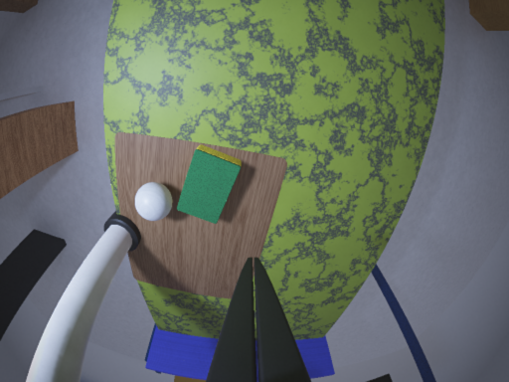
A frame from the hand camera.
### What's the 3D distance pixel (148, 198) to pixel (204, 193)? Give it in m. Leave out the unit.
0.091

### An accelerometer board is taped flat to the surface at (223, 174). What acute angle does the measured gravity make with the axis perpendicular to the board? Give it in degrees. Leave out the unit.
0

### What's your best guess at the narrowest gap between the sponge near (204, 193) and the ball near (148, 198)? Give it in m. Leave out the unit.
0.010

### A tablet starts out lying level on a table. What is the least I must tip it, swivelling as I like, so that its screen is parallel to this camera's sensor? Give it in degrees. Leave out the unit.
27

